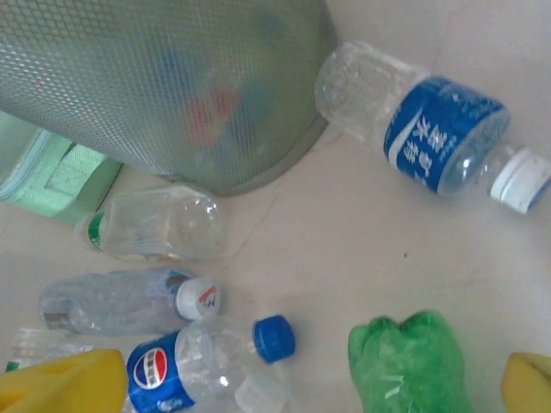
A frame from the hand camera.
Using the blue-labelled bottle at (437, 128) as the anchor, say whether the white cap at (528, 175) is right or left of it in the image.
Right.
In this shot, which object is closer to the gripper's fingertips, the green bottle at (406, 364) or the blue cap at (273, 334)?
The green bottle.
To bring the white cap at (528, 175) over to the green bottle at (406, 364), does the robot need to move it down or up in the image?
Down.
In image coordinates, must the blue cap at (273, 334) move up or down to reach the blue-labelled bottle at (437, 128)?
Up.
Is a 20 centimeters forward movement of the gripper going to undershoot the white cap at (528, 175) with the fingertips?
Nope.
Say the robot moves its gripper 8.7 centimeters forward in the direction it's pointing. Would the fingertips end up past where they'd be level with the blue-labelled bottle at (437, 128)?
Nope.
